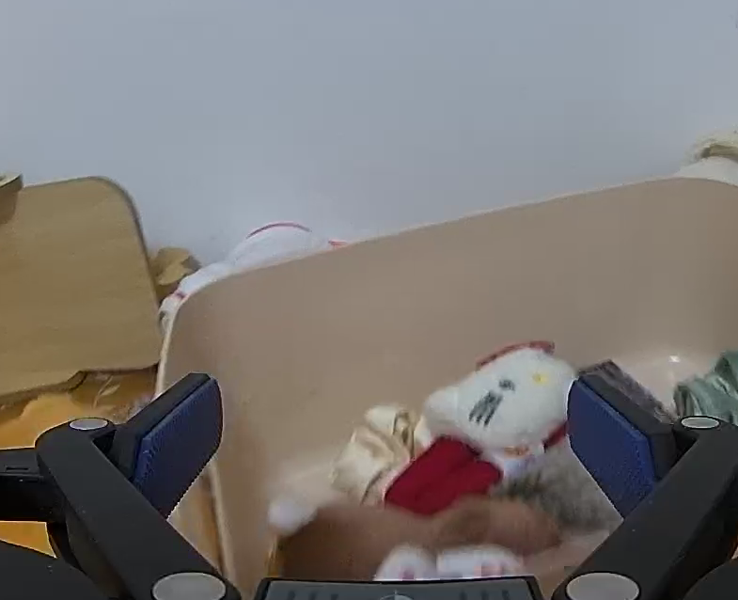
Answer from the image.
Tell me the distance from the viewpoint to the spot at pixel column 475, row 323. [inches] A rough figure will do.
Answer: 14
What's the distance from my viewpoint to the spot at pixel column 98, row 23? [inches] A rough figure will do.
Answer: 16
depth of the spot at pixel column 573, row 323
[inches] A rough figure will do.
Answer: 15
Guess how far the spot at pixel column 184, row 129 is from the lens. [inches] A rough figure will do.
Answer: 18
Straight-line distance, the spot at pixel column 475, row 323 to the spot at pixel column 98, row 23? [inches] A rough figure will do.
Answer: 12
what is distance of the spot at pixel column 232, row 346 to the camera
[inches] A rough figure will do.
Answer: 13
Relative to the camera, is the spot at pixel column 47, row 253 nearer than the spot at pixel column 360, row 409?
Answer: Nope.
